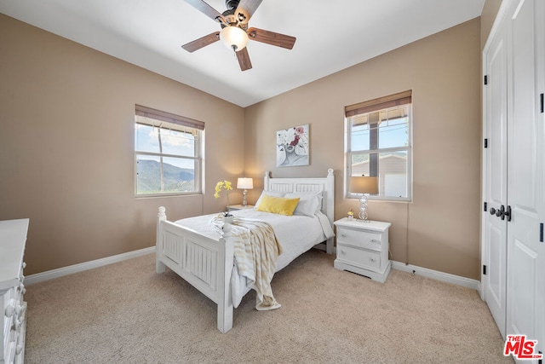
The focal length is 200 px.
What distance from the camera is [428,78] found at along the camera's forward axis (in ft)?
8.05

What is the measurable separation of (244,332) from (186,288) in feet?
3.09

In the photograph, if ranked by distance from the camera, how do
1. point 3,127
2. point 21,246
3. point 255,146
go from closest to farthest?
point 21,246, point 3,127, point 255,146

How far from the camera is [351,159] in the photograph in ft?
10.5

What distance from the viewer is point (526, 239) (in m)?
1.23

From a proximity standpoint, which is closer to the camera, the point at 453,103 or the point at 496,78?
the point at 496,78

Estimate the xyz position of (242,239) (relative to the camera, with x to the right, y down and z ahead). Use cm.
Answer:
(-27, 51, 181)

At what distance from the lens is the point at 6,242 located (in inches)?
45.2

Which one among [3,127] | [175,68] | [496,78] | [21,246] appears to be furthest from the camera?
[175,68]

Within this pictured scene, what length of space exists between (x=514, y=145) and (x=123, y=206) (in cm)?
418

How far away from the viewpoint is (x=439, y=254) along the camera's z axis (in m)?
2.37

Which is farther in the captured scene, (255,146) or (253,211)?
(255,146)

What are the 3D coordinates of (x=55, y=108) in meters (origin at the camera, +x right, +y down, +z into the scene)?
(-2.60, -0.88, 2.41)

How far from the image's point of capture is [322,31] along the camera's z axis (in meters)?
2.34

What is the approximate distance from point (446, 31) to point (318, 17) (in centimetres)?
153

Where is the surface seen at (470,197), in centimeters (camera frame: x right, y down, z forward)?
(217, 17, 221)

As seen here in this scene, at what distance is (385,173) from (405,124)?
695 mm

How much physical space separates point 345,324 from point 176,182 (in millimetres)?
3297

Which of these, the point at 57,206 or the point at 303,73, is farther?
the point at 303,73

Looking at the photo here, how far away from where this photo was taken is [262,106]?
4344 millimetres

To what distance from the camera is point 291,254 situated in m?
2.35

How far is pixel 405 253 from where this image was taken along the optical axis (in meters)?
2.59

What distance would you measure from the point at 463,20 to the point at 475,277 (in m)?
2.80
